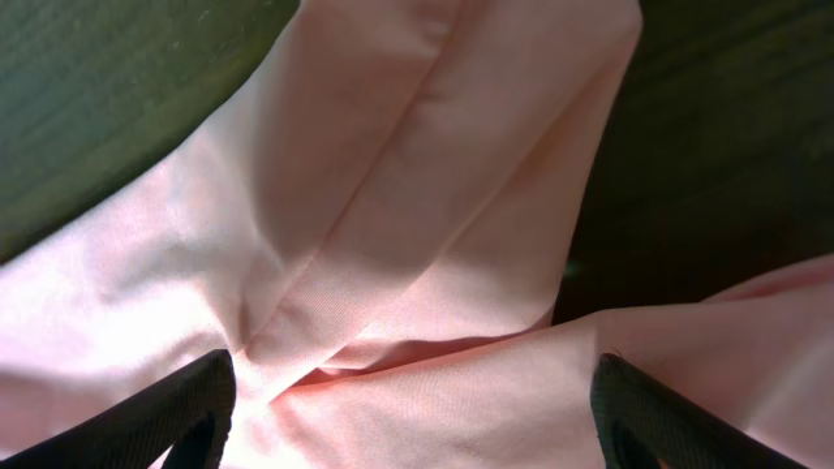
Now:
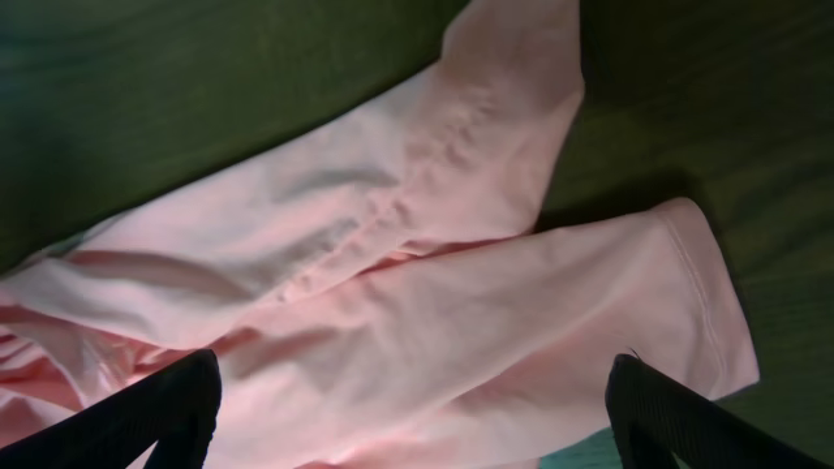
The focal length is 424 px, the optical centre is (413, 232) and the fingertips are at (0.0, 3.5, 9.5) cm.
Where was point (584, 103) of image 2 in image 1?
[641, 46]
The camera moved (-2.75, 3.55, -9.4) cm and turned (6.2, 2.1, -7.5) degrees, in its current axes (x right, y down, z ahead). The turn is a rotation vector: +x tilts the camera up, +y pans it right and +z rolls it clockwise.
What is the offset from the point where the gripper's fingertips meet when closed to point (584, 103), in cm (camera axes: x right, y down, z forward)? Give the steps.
In image 1: (641, 46)
Lens distortion: small
Corrected for the turn = (641, 46) rotated by (-6.2, -2.1, 7.5) degrees = (632, 129)
Parallax in x = 632 - 584 = 48 px
Pixels from centre = 632 - 413 = 219 px
Depth = (focal length * move right - pixels from centre * move ahead) / parallax = (424 * (-2.75) - 219 * (-9.4)) / 48 = (-1166 - (-2058.6)) / 48 = 892.6 / 48 = 18.6 cm
Right of the camera = (x - centre x) * depth / focal length = (584 - 413) * 18.6 / 424 = 7.5 cm
Down from the camera = (y - centre y) * depth / focal length = (103 - 232) * 18.6 / 424 = -5.7 cm
Offset = (right, down, depth) - fingertips = (7.5, -5.7, 18.6) - (0.0, 3.5, 9.5) = (7.5, -9.2, 9.1) cm
Between the fingers? no
